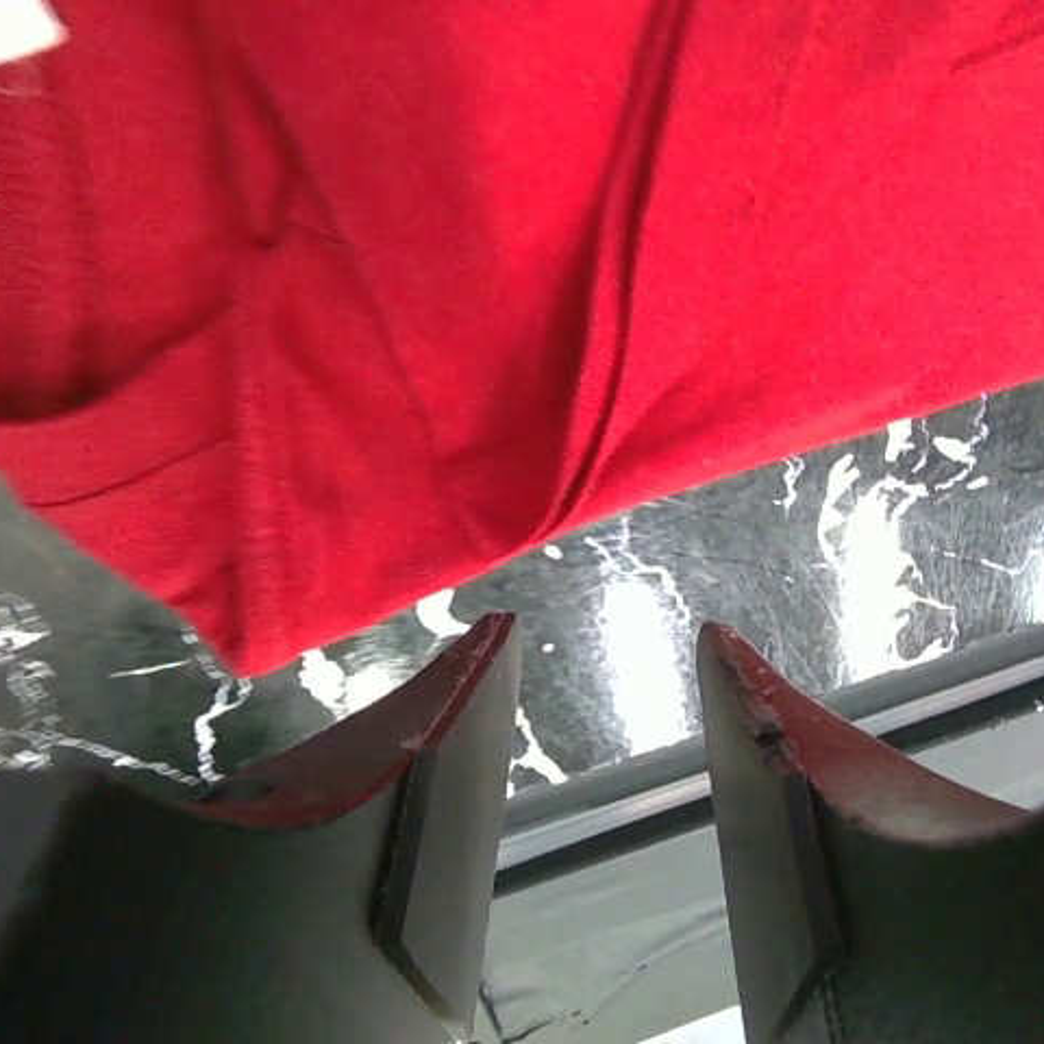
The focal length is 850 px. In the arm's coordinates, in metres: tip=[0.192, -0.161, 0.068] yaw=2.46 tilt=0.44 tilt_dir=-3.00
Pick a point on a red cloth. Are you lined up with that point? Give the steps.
Red cloth: at (338, 299)
Spot straight below the gripper: (555, 529)
Offset right in the picture: about -0.037 m
Offset up in the picture: about 0.051 m
Picture right, in the arm's axes = (cos(yaw), sin(yaw)) = (cos(2.46), sin(2.46)) = (-0.777, 0.630)
Picture up, in the arm's axes = (-sin(yaw), cos(yaw)) = (-0.630, -0.777)
Move = offset right * picture right + offset up * picture up = -0.037 * (-0.777, 0.630) + 0.051 * (-0.630, -0.777) = (-0.003, -0.063) m
Goal = tip + move = (0.192, -0.161) + (-0.003, -0.063) = (0.189, -0.224) m
Distance to move = sqrt((-0.003)^2 + (-0.063)^2) = 0.063 m
Lined up (within 0.02 m)? 0.063 >= 0.02, so no
